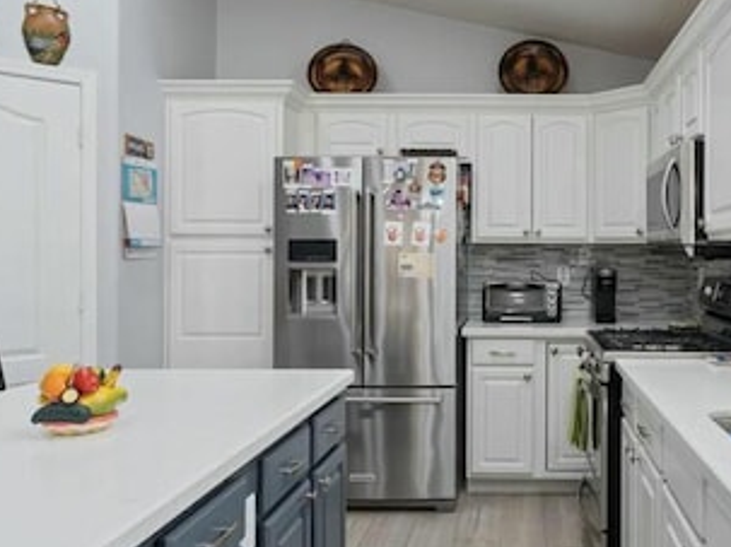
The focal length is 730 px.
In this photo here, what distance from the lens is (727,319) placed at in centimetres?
293

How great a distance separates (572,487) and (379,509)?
1049mm

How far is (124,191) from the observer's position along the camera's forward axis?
3841 millimetres

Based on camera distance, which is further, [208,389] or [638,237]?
[638,237]

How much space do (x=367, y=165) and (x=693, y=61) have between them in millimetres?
1744

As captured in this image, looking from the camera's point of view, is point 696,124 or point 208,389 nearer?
point 208,389

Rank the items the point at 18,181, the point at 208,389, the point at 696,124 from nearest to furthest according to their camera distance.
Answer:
the point at 208,389 → the point at 696,124 → the point at 18,181

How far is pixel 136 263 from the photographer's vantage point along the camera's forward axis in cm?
396

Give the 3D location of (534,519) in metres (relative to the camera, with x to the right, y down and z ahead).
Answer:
(0.86, 1.24, 3.59)

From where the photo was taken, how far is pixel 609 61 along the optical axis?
442 cm

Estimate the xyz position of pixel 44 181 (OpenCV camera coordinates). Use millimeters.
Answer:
(-1371, -412, 3620)

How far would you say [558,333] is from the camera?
384 cm

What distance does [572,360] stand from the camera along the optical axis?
12.6 feet

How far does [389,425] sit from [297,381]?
162cm

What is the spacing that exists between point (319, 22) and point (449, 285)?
2069 mm

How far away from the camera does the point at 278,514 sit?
184 cm

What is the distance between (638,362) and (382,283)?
160cm

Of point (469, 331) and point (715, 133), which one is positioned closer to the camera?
point (715, 133)

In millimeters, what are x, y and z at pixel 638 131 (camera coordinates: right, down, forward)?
(1525, -801, 3853)

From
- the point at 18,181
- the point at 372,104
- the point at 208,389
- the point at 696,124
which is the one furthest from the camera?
the point at 372,104

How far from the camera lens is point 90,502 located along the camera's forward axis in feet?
4.08

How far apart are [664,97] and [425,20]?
6.11ft

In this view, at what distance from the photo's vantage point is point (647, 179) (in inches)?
141
